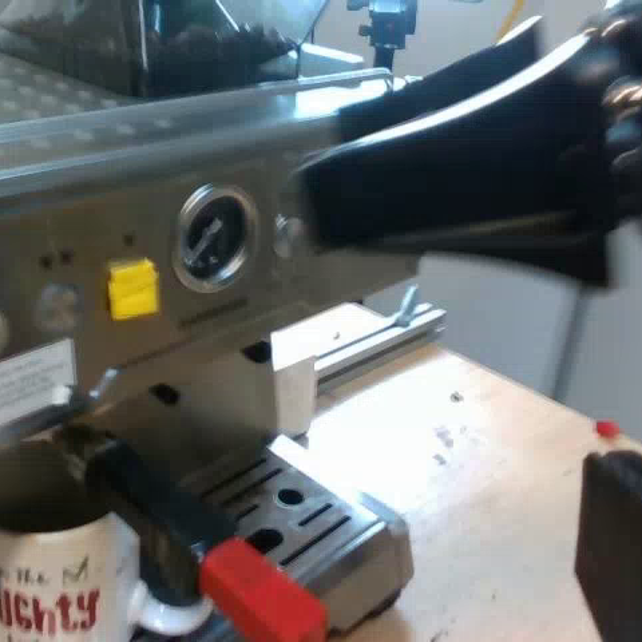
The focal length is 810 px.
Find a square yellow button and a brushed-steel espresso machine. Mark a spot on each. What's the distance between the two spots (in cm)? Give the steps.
Square yellow button: pixel (133, 288), depth ≈ 30.2 cm
Brushed-steel espresso machine: pixel (28, 254), depth ≈ 26.9 cm
Offset across the image ≈ 3.0 cm
Depth offset = 30.2 - 26.9 = 3.3 cm
Total distance = √(offset across the image² + depth offset²) = √(3.0² + 3.3²) = 4.5 cm
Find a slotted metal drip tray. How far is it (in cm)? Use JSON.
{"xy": [309, 515], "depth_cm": 52.0}
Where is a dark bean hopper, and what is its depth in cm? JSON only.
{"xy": [149, 40], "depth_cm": 34.0}
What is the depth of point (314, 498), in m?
0.536
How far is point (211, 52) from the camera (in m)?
0.360
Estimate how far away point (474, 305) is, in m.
1.955
